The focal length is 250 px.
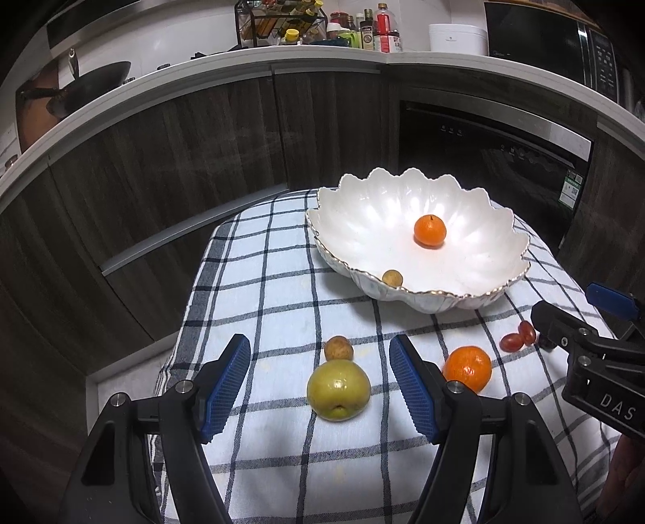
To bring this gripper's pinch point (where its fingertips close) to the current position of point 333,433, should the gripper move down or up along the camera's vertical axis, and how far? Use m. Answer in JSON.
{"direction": "down", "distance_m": 0.090}

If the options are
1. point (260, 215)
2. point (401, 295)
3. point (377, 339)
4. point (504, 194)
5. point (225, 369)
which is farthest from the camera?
point (504, 194)

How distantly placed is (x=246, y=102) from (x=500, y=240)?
1.931 ft

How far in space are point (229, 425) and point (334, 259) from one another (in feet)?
0.583

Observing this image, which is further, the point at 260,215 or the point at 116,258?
the point at 116,258

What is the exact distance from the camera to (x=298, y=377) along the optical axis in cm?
20.7

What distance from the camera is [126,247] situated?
496 millimetres

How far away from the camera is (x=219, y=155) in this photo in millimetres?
515

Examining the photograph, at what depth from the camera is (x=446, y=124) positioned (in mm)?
531

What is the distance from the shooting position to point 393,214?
14.86 inches

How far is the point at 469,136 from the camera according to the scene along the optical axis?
492mm

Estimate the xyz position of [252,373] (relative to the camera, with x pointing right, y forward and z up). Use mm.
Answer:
(-61, 210, -91)

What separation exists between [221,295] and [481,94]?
711mm

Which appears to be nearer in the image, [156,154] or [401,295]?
[401,295]

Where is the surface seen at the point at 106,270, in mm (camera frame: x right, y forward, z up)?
(-566, 482, 13)

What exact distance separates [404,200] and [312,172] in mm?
386

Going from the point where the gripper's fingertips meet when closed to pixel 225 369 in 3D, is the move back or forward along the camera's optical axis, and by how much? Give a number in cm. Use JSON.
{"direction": "back", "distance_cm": 4.6}

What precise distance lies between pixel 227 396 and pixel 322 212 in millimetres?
268

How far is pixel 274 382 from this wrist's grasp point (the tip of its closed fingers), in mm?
102

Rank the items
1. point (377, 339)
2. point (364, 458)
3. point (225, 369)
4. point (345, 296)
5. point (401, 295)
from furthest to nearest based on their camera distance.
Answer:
point (345, 296)
point (377, 339)
point (401, 295)
point (364, 458)
point (225, 369)

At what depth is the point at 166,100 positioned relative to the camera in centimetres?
36.2

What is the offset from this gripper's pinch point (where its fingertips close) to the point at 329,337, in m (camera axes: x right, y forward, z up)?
(0.011, 0.106, -0.026)

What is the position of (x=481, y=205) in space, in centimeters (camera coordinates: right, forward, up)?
(25.0, 30.9, 10.6)

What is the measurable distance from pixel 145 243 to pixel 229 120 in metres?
0.373

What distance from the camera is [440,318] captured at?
0.239 metres

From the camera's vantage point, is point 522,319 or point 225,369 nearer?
point 225,369

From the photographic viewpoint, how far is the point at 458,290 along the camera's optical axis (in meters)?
0.254
